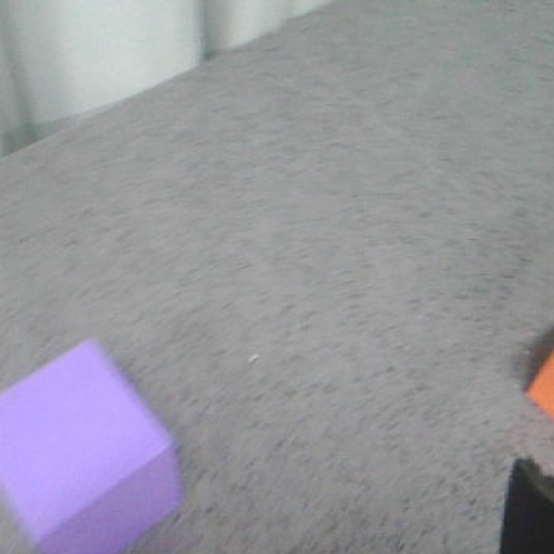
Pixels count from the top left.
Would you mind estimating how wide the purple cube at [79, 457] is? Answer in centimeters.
Best guess: 6.2 cm.
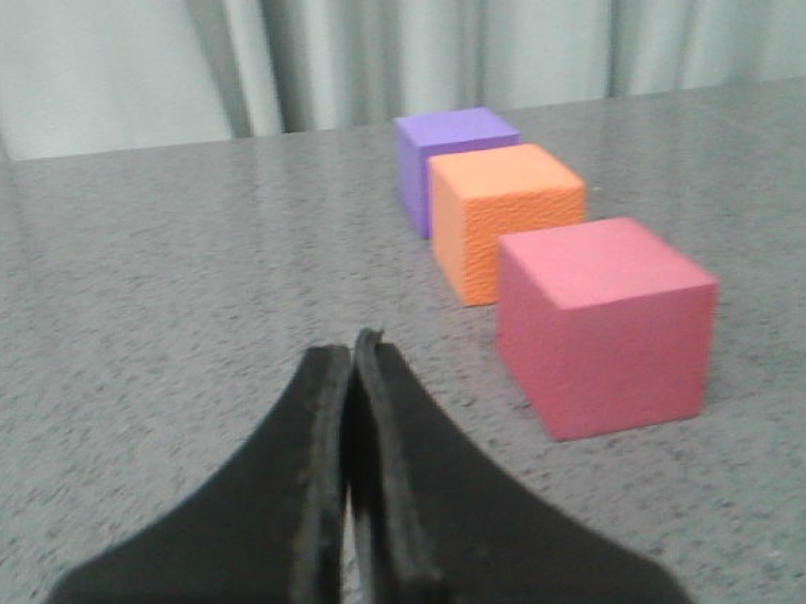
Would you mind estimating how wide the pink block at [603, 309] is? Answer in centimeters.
Best guess: 8.7 cm.
